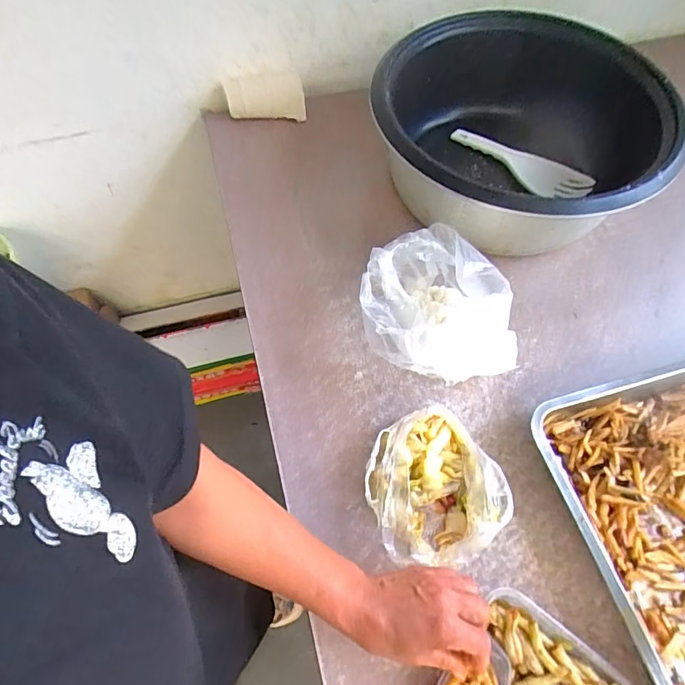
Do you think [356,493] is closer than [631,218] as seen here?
Yes

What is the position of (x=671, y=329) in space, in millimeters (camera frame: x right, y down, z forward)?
(469, -19, 628)

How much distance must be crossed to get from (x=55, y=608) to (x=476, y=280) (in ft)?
1.58

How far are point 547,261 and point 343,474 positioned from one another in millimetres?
447

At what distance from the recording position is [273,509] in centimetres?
39.4

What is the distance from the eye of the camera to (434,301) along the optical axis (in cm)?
60.0

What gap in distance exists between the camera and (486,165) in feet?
2.50

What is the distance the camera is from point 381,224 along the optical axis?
788 millimetres

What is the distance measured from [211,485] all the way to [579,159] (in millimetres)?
983

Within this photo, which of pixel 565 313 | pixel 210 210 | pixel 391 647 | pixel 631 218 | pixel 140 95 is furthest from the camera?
pixel 210 210

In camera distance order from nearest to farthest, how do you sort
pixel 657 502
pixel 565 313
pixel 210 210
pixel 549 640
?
pixel 549 640 < pixel 657 502 < pixel 565 313 < pixel 210 210

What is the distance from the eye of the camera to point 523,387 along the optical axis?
0.58m

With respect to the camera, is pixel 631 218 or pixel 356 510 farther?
pixel 631 218

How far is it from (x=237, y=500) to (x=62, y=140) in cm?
79.2

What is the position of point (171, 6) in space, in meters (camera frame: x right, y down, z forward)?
(-0.251, -0.492, 0.646)

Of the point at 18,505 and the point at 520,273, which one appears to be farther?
the point at 520,273

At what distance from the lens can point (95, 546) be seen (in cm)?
19.4

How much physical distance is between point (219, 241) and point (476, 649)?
1.01 metres

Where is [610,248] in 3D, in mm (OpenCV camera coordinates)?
(426, -149, 700)

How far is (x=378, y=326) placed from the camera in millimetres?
490

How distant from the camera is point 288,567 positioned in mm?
372

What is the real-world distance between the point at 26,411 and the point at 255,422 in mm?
1149

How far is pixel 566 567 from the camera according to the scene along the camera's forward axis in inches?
18.96
